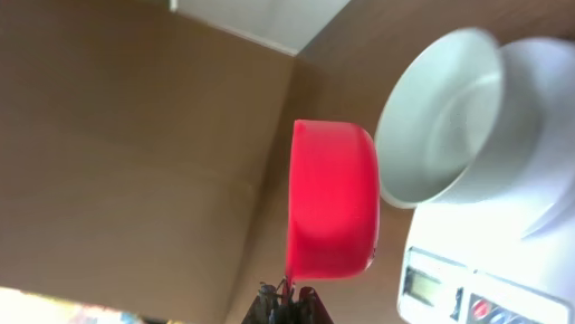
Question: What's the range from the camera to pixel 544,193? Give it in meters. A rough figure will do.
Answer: The camera is 0.20 m from pixel 544,193.

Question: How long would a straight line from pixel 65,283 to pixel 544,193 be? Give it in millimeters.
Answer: The distance is about 1028 mm.

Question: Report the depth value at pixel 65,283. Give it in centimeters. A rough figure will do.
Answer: That's 90 cm.

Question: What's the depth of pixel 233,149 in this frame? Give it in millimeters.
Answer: Close to 1022 mm.

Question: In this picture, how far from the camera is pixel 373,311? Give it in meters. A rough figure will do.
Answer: Pixel 373,311 sits about 0.37 m away.

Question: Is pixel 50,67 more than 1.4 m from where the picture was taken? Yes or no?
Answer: no

